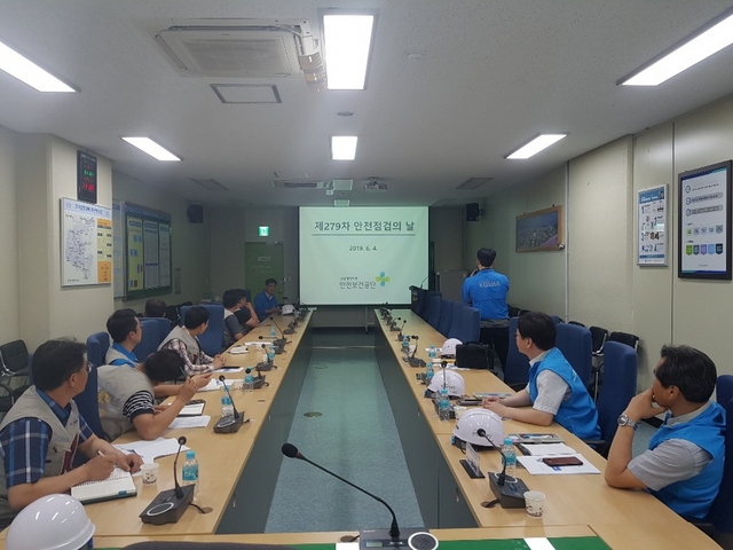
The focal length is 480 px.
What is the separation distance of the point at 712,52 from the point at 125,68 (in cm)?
319

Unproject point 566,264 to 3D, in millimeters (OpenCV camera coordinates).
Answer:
(2292, -125, 5449)

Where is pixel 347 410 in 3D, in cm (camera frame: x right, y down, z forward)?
(-18, 133, 465)

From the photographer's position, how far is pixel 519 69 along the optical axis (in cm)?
272

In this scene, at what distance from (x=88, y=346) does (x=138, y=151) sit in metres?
2.46

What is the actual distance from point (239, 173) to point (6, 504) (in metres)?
4.79

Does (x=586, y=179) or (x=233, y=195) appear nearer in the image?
(x=586, y=179)

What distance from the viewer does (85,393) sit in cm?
214

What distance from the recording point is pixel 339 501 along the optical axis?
287cm

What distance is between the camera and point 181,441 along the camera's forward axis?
162 cm

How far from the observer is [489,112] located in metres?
3.51

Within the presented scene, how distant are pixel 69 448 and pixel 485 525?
1.47 metres

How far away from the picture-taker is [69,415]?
1.76 meters

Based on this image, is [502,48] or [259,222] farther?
[259,222]

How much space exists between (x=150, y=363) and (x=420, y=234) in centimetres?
660

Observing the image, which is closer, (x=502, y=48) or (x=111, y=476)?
(x=111, y=476)

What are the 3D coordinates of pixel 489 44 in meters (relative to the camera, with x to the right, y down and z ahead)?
(0.62, -1.17, 2.40)

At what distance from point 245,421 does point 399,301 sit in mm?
6464

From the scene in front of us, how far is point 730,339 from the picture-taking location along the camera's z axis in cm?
315

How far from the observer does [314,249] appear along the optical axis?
8555 millimetres

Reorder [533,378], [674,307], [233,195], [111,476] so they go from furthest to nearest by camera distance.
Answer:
[233,195]
[674,307]
[533,378]
[111,476]

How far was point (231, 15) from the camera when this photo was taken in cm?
209

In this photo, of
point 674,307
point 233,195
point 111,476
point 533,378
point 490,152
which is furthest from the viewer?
point 233,195
